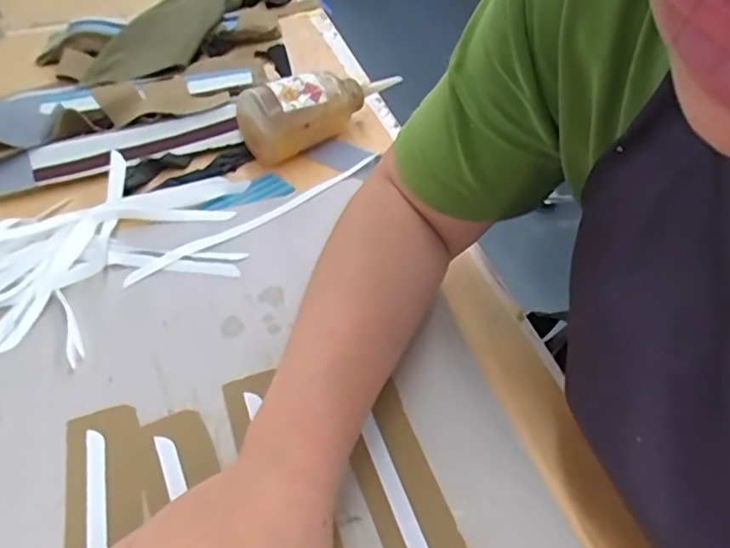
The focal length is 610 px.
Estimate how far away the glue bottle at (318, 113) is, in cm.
57.0
